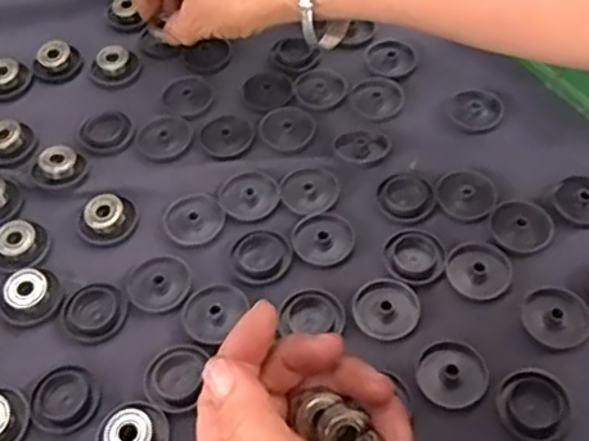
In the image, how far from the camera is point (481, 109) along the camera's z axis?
0.455 m

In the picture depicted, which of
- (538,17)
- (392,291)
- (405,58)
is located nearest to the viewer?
(538,17)

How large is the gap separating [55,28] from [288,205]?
0.225 m

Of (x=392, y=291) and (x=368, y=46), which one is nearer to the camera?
(x=392, y=291)

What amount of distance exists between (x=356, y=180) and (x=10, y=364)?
207 mm

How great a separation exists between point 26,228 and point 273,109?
0.160 m

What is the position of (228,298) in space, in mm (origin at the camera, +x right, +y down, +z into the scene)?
(-34, 40, 391)

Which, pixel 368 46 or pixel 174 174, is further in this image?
pixel 368 46

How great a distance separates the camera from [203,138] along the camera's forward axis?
0.455 metres

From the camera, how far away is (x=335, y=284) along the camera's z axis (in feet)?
1.292

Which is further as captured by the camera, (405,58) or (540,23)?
(405,58)

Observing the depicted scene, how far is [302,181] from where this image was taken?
431 mm

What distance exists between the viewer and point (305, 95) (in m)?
0.469

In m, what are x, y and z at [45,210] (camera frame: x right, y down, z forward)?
(-0.143, -0.007, 0.432)

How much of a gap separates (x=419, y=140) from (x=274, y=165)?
8.9cm

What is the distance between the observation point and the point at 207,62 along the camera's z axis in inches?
19.51

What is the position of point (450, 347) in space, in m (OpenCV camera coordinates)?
(0.077, 0.062, 0.368)

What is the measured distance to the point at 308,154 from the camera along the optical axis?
44.3 cm

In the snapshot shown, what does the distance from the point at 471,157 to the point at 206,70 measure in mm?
184

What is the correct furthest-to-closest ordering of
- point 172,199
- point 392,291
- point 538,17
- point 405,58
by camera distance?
point 405,58 > point 172,199 > point 392,291 > point 538,17

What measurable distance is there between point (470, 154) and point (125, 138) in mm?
210

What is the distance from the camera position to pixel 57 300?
0.404 m

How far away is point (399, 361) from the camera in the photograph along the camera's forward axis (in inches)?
14.39
